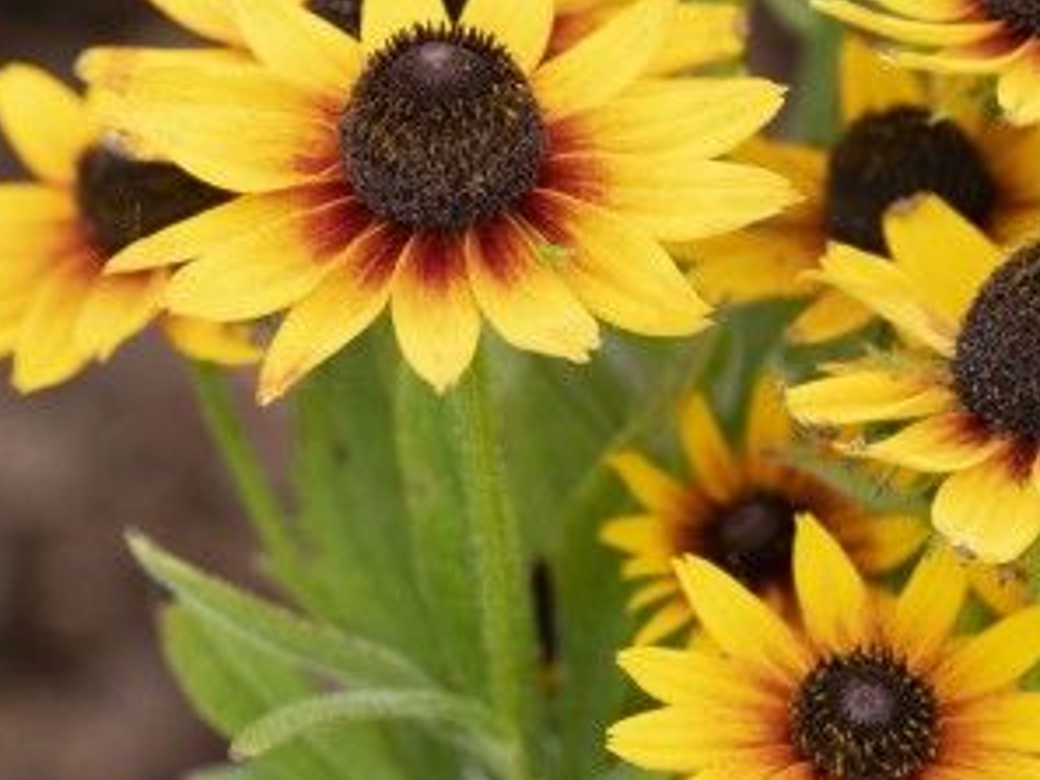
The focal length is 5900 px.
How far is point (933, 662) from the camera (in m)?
0.526
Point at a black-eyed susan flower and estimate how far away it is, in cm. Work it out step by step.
Location: (442, 166)
Opposite edges: (106, 110), (779, 180)
Span in the image = sqrt((779 - 106)^2 + (180 - 110)^2) = 677 px
Real span: about 5.9 cm
Distance from the camera = focal length * real span / span in the image = 5900 * 5.9 / 677 = 51.4 cm
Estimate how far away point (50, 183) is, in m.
0.574
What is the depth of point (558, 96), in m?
0.522
